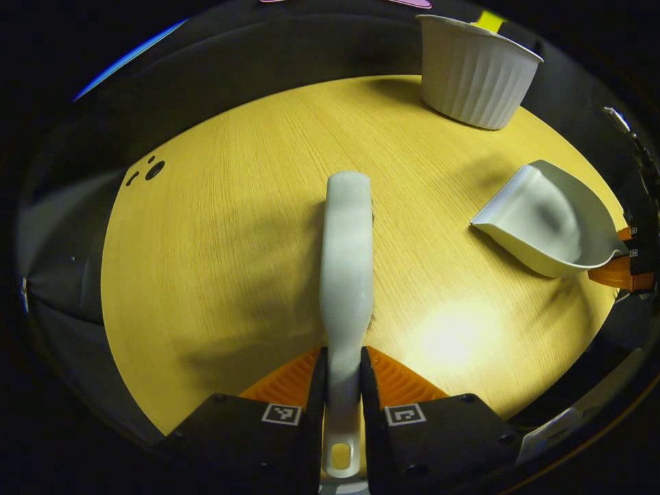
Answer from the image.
the desktop near <210, 240> depth (from camera) ... 21.5 cm
distant one of the small broom near <347, 254>, the surface at <385, 276> ... the surface at <385, 276>
the surface at <232, 218> distance from lens ... 22.3 cm
the surface at <467, 326>/the surface at <469, 201> farther from lens ... the surface at <469, 201>
more distant of the surface at <438, 199> / the surface at <201, 324> ... the surface at <438, 199>
Euclidean distance the desktop near <210, 240> to the surface at <201, 324> ... 10.1 cm
the surface at <372, 333> z distance from camera ... 16.2 cm
the small broom near <347, 254> to the surface at <469, 201> straight line ... 17.6 cm
